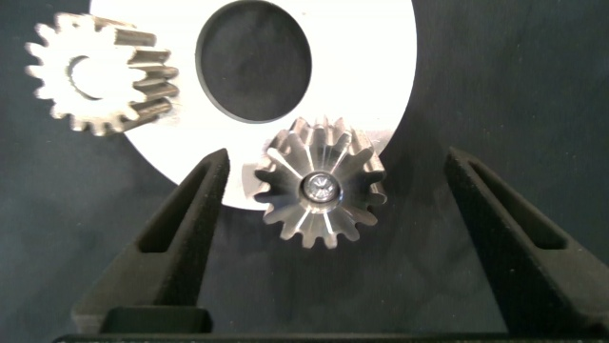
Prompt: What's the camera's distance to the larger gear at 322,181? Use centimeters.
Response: 11.4 centimeters

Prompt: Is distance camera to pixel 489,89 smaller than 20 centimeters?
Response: Yes

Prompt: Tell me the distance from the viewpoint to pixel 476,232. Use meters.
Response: 0.102 meters

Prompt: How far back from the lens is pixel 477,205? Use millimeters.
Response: 101 millimeters

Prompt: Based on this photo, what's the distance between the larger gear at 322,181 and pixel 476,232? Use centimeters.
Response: 5.5 centimeters

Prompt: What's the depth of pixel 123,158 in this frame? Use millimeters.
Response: 157 millimeters

